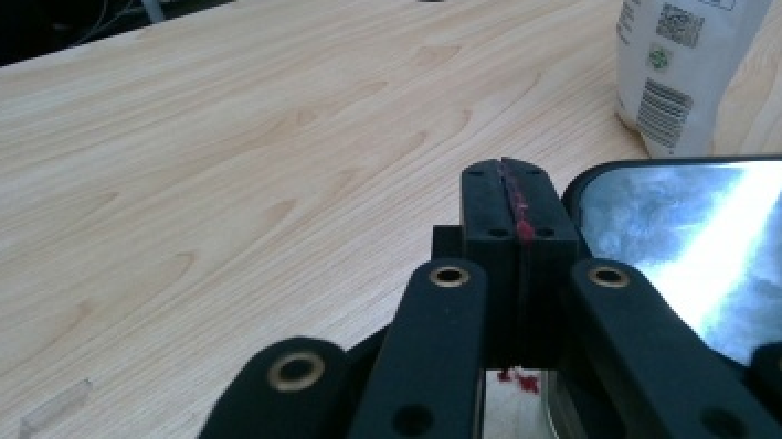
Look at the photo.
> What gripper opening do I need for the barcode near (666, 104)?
0.024 metres
